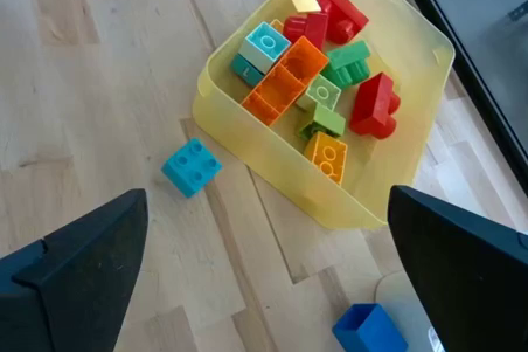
With a horizontal ruler's zero at the left edge of the photo, which has the smaller reading, the blue block at [192, 167] or the green block at [321, 121]? -> The blue block
To put the green block at [321, 121] on the opposite side of the blue block at [192, 167] in the camera's view, should it be moved left or right? -> Left
In an unaltered print of this photo, which half, left or right, should you tell a friend to check for the part of the yellow bin at [410, 47]? -> Right
